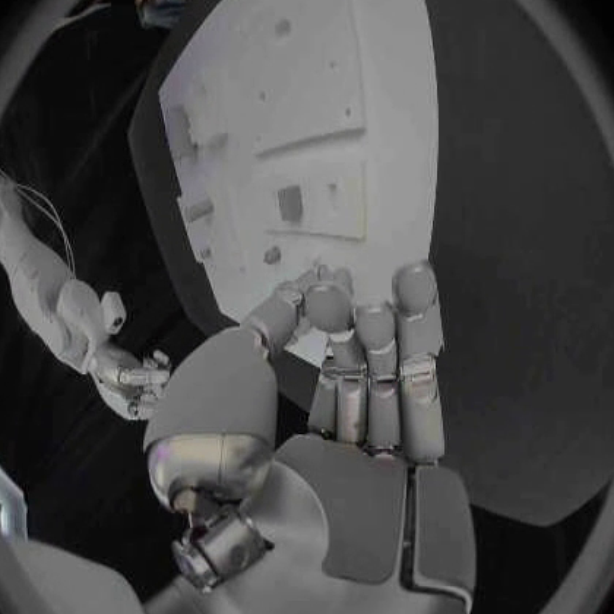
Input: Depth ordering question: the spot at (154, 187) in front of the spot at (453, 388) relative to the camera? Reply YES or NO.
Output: NO
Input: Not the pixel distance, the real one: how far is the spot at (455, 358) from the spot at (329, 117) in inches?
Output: The estimated distance from the spot at (329, 117) to the spot at (455, 358) is 8.0 inches.
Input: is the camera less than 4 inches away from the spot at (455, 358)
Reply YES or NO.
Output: NO
